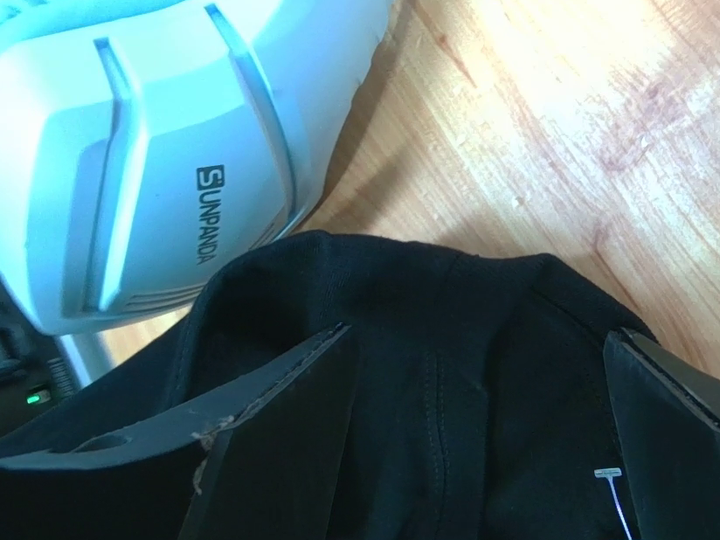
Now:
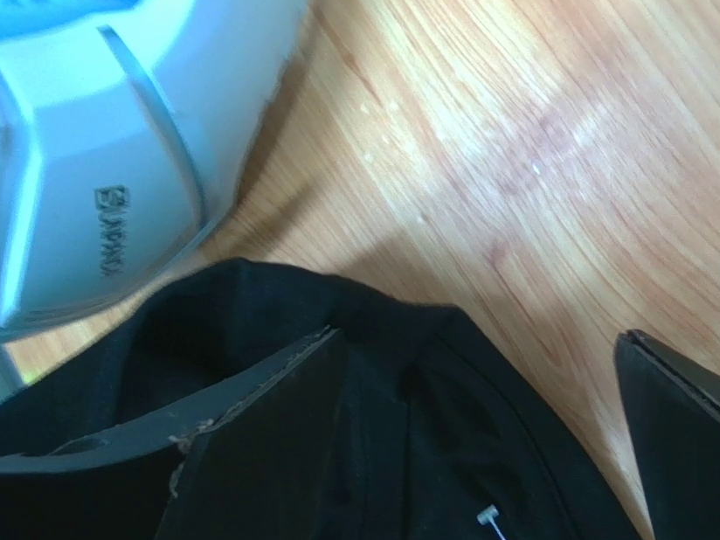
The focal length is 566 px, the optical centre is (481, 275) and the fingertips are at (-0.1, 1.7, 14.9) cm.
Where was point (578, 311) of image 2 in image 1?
[691, 296]
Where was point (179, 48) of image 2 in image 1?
[278, 25]
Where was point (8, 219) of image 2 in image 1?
[116, 198]
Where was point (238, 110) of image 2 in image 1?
[332, 90]
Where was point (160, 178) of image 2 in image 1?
[256, 158]
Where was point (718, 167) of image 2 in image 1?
out of view
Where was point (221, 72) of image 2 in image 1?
[317, 50]
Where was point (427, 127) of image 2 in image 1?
[523, 104]
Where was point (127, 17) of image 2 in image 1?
out of view
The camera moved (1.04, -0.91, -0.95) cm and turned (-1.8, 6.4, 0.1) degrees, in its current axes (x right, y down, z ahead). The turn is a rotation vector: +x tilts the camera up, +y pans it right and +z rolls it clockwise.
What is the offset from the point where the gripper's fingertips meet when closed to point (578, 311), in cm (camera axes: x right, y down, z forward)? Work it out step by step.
Same point in image 1: (691, 296)
Lens distortion: small
With the camera's turn undone = (691, 296) rotated by (1.8, -6.4, -0.1) degrees = (622, 277)
Parallax in x = 622 − 578 = 44 px
Pixels from centre = 622 − 481 = 141 px
Depth = (focal length × move right − pixels from centre × move ahead) / parallax = (566 × 1.04 − 141 × (-0.95)) / 44 = (588.64 − (-133.95)) / 44 = 722.59 / 44 = 16.4 cm
Right of the camera = (x − centre x) × depth / focal length = (578 − 481) × 16.4 / 566 = 2.8 cm
Down from the camera = (y − centre y) × depth / focal length = (311 − 275) × 16.4 / 566 = 1.0 cm
From the fingertips = (right, down, depth) − fingertips = (2.8, 1.0, 16.4) − (-0.1, 1.7, 14.9) = (2.9, -0.7, 1.5) cm
Between the fingers? maybe
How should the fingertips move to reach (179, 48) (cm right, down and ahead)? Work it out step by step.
Same point in image 1: (278, 25)
Lens distortion: small
With the camera's turn undone = (278, 25) rotated by (1.8, -6.4, -0.1) degrees = (199, -9)
Parallax in y = -9 − 48 = -57 px
Pixels from centre = -9 − 275 = -284 px
Depth = (focal length × move down − pixels from centre × move ahead) / parallax = (566 × (-0.91) − (-284) × (-0.95)) / (-57) = (-515.06 − 269.8) / (-57) = -784.86 / (-57) = 13.8 cm
Right of the camera ≈ -7.5 cm
Down from the camera ≈ -5.6 cm
From the fingertips = (right, down, depth) − fingertips = (-7.5, -5.6, 13.8) − (-0.1, 1.7, 14.9) = (-7.4, -7.3, -1.1) cm
Between the fingers? no
